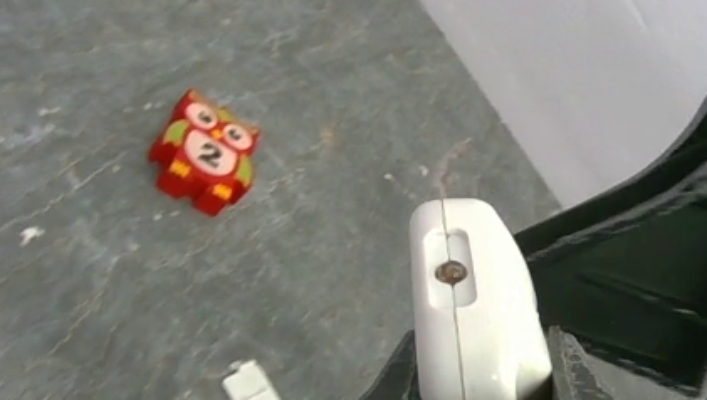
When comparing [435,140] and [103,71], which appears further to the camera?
[435,140]

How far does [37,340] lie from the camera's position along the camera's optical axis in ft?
1.112

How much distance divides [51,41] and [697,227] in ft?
1.201

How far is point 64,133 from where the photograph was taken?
0.410 m

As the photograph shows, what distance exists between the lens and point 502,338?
0.344 ft

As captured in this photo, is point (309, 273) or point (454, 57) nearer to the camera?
point (309, 273)

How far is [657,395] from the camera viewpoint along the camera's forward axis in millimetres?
638

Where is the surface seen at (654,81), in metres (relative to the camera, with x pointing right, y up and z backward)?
(0.294, 0.118, -0.679)

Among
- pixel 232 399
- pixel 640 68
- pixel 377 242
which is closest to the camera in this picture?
pixel 232 399

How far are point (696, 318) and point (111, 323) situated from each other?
26.7cm

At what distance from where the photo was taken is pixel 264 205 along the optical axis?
467mm

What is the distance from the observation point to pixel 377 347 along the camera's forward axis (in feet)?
1.494

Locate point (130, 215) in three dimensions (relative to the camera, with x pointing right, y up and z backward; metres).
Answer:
(-0.112, -0.009, -0.405)

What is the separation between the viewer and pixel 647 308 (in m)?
0.215

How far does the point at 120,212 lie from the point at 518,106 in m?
0.479

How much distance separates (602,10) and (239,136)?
0.419 meters

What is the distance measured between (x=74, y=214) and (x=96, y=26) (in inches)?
5.37

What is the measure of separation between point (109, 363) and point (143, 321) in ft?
0.094

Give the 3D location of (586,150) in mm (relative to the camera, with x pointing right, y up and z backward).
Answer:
(243, 53, -730)

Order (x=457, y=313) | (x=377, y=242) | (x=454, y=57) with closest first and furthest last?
(x=457, y=313) < (x=377, y=242) < (x=454, y=57)

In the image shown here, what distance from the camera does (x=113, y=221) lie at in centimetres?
39.7

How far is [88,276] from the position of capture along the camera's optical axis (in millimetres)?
370
